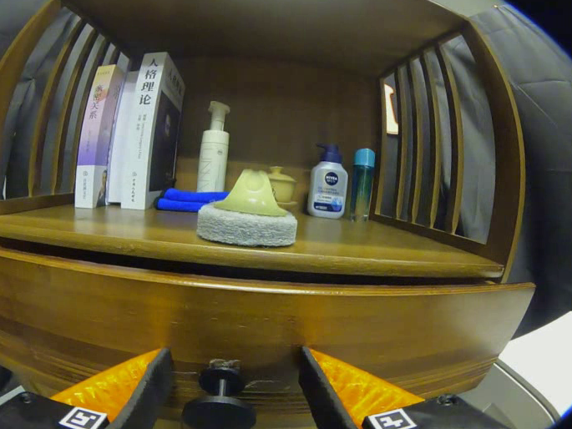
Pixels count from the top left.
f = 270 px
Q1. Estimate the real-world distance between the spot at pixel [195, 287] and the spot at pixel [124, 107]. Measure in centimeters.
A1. 33.7 centimeters

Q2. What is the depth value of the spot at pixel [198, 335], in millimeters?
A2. 126 millimeters

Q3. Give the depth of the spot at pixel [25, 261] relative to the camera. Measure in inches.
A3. 4.2 inches

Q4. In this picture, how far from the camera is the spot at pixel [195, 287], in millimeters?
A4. 125 millimeters

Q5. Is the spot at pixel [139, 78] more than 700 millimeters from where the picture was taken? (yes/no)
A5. no

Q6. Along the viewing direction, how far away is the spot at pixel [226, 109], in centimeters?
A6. 41.3 centimeters

